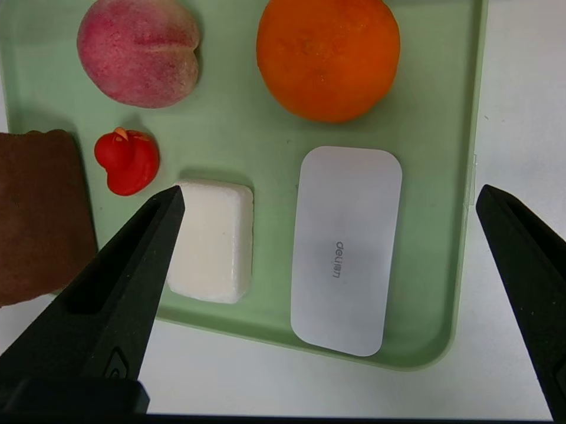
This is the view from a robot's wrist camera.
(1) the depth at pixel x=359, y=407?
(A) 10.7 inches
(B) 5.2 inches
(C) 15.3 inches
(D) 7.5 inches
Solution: A
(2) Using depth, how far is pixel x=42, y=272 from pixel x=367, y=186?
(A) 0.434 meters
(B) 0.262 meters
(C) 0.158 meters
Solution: B
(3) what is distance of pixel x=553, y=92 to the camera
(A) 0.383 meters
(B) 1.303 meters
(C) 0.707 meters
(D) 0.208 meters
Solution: D
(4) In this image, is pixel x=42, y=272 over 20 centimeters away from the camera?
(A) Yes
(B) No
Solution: A
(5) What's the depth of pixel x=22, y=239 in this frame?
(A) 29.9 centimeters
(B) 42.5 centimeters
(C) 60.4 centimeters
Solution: A
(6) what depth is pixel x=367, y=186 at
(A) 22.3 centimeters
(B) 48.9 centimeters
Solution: A
